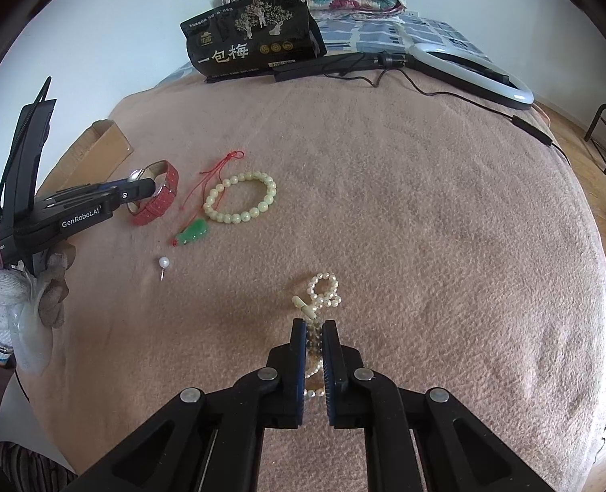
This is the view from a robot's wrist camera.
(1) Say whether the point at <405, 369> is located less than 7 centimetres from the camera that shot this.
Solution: Nope.
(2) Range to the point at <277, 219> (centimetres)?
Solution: 18.4 centimetres.
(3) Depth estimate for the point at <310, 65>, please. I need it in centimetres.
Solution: 30.0 centimetres.
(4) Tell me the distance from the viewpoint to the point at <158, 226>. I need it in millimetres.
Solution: 207 millimetres.
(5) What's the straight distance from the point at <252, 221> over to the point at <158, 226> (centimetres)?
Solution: 10.1 centimetres.
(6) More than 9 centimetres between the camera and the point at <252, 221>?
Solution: Yep.
